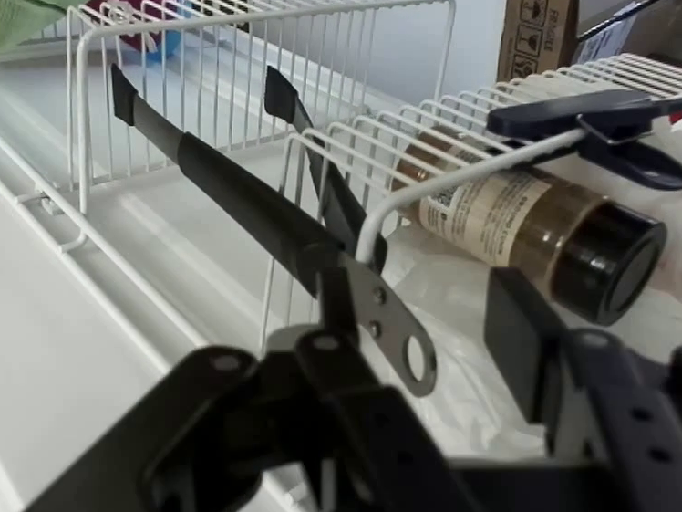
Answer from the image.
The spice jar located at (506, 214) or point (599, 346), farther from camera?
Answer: The spice jar located at (506, 214).
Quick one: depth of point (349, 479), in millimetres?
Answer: About 92 mm.
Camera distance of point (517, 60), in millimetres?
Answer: About 1139 mm.
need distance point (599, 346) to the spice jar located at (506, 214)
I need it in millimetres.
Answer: About 138 mm.
